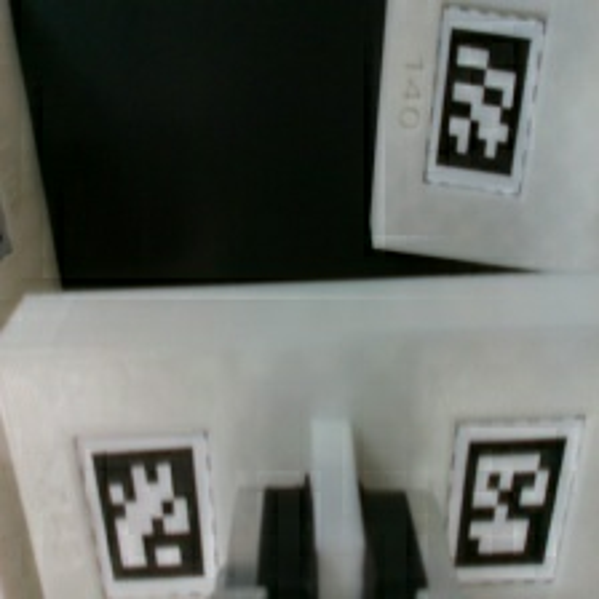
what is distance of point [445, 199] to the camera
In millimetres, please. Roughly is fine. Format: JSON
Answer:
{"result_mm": 117}
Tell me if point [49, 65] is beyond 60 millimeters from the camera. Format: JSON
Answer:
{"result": true}
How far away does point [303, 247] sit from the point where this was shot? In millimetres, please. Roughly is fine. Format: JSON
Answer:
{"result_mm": 136}
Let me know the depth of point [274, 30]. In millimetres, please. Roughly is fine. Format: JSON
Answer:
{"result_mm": 122}
